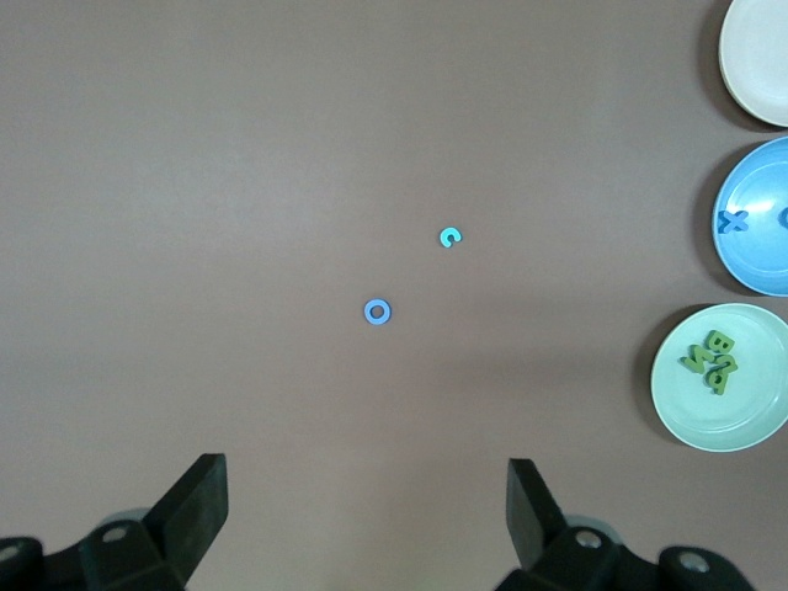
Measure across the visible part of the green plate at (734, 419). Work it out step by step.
Physical size ≈ 19.5 cm
Opposite edges: (719, 305), (719, 451)
Size in pixels = 451 − 305 = 146 px
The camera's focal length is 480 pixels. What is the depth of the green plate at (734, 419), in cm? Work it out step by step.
Depth = focal length × physical size / size in pixels = 480 × 19.5 / 146 = 64.1 cm
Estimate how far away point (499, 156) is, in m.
0.598
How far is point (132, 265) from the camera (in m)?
0.610
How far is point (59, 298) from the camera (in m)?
0.614
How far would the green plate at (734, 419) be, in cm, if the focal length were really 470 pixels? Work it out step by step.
Depth = focal length × physical size / size in pixels = 470 × 19.5 / 146 = 62.8 cm
